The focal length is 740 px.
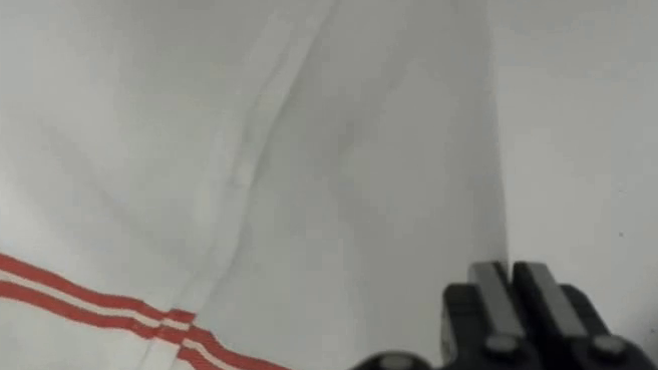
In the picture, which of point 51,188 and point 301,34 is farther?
point 51,188

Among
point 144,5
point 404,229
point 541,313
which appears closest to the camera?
point 541,313

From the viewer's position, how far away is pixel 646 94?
1.076ft

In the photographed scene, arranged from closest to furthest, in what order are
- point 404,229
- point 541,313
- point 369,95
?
1. point 541,313
2. point 369,95
3. point 404,229

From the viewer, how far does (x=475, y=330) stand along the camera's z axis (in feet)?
0.457

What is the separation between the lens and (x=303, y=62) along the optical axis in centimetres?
30.8

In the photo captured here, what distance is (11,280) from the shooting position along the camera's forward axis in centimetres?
35.6

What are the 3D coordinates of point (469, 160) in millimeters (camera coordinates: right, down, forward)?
(65, -11, 339)

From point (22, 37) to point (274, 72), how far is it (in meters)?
0.097

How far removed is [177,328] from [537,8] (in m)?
0.231

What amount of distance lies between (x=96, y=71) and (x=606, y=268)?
0.872 feet

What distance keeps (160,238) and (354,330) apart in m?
0.113

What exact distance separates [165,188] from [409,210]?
0.372 ft

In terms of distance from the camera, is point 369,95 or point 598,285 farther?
point 598,285

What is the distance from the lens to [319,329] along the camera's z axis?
1.266 feet

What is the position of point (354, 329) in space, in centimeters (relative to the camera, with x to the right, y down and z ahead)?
(1.4, 7.7, 38.8)

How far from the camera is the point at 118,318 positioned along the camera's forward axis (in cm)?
37.1

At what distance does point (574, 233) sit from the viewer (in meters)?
0.366

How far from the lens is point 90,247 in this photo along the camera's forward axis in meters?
0.348

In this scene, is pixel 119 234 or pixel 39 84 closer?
pixel 39 84

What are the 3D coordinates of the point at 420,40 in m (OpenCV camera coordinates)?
(0.038, -0.059, 0.307)

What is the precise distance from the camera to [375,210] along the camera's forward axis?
1.147 ft

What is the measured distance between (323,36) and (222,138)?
2.49 inches
